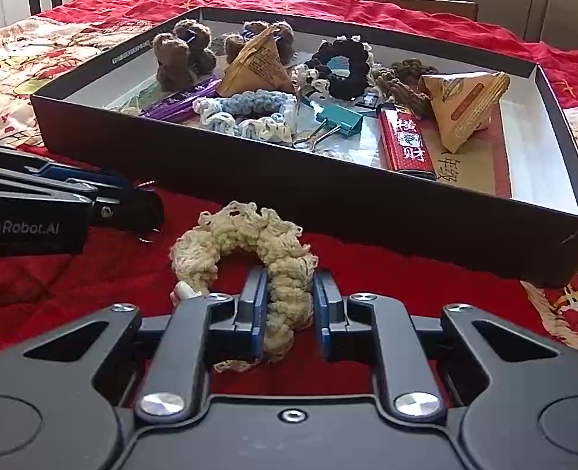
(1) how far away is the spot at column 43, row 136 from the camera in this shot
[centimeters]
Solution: About 24.5 cm
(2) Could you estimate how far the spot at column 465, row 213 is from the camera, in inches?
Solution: About 6.7 in
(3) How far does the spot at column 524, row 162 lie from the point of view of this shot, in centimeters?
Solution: About 24.3 cm
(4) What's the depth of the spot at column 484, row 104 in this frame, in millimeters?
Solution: About 236 mm
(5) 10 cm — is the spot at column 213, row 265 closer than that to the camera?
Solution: No
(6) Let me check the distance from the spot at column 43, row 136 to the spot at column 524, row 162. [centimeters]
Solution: About 31.0 cm
